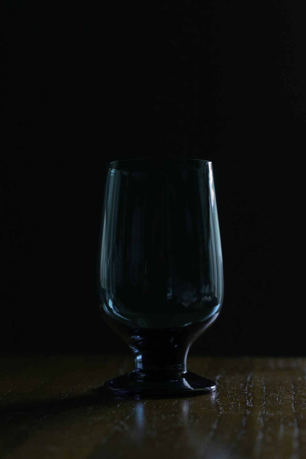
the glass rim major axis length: 0.062 metres
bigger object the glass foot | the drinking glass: the drinking glass
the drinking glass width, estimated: 0.071 metres
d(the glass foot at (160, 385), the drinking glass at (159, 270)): 0.070 metres
